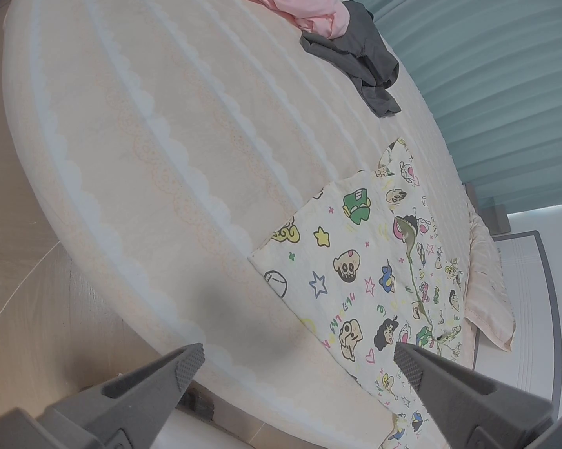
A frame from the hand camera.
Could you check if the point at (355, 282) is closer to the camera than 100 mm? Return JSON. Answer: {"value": false}
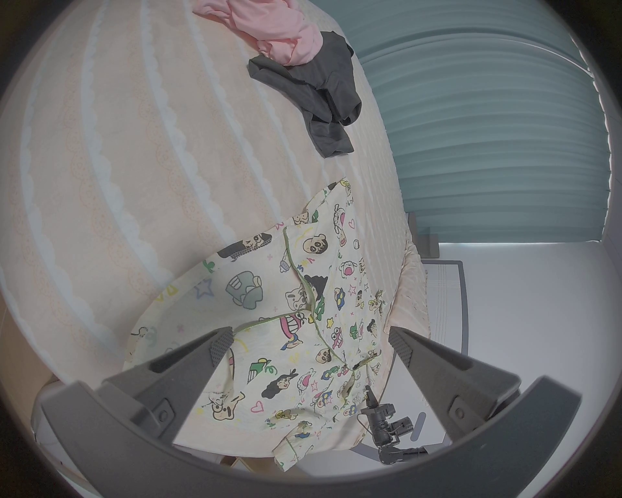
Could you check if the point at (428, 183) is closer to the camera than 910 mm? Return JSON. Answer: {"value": false}
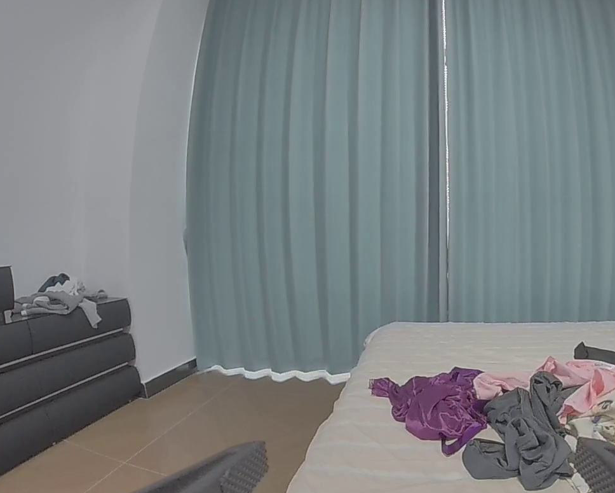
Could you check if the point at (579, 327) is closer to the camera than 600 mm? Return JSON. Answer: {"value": false}
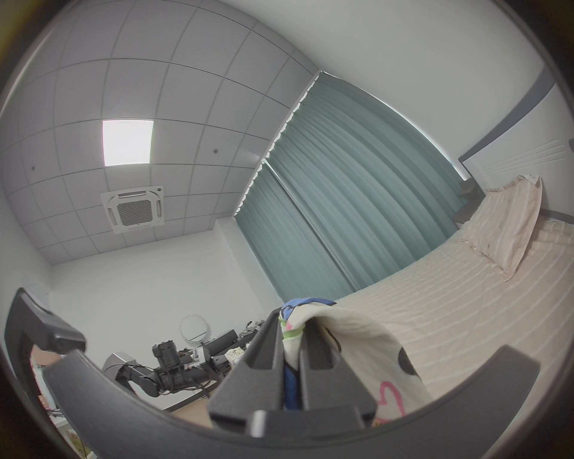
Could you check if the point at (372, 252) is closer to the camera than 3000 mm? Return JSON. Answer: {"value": true}
